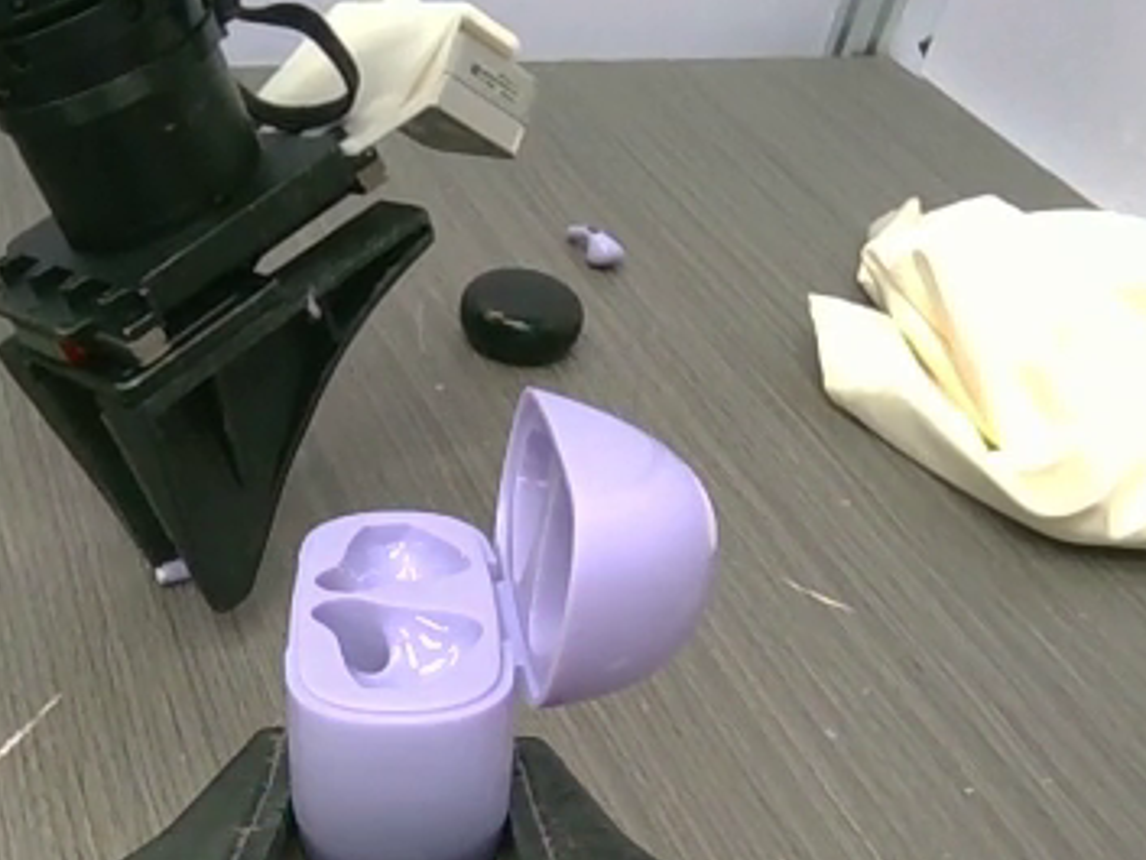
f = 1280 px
The true width of the small black cap is 4.7 cm.
In this photo, of the lilac earbud at [605, 254] and the lilac charging case, the more distant one is the lilac earbud.
